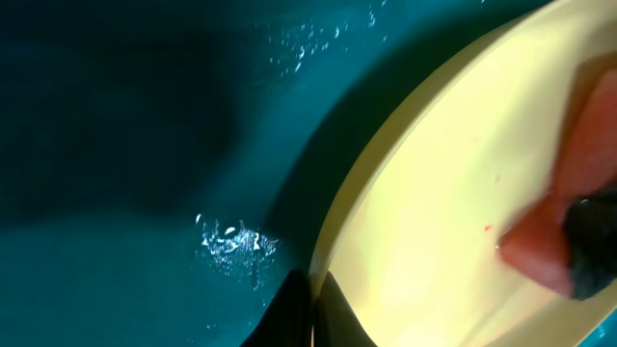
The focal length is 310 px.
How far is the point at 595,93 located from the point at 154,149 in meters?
0.15

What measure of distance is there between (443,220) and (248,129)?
7.8 centimetres

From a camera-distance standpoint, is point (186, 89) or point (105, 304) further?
point (105, 304)

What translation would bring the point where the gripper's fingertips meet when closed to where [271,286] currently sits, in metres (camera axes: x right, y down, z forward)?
(-0.013, 0.008, 0.021)

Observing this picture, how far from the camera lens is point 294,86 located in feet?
0.28

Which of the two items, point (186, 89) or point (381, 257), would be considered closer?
point (186, 89)

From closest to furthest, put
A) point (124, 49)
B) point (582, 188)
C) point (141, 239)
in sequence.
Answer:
1. point (124, 49)
2. point (141, 239)
3. point (582, 188)

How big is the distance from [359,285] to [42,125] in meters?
0.10

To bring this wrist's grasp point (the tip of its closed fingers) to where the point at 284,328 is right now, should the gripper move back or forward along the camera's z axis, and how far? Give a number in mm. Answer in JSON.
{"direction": "back", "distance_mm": 34}

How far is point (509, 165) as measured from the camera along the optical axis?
11.7 cm

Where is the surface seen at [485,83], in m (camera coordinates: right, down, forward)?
(0.055, -0.028, 0.098)

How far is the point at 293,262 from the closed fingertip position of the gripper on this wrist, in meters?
0.02

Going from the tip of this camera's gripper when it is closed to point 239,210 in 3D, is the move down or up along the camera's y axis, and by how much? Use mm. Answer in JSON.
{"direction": "up", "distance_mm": 22}

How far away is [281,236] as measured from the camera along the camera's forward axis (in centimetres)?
10.8

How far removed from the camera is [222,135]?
3.43 inches

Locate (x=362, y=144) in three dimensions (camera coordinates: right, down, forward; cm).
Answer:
(1.7, -1.0, 10.2)

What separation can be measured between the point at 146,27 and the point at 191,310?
93mm

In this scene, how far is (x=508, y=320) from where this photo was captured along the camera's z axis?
0.16 metres

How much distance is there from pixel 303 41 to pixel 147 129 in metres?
0.05

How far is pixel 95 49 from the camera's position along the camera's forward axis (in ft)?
0.23

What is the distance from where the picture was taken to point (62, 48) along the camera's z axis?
6.8cm

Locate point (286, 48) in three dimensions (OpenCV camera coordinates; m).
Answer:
(-0.006, -0.033, 0.082)

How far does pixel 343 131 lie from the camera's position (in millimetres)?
98

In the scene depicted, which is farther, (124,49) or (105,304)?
(105,304)

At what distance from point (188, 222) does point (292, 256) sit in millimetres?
38

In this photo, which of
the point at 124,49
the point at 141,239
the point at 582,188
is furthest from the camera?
the point at 582,188

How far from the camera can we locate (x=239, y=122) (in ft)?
0.29
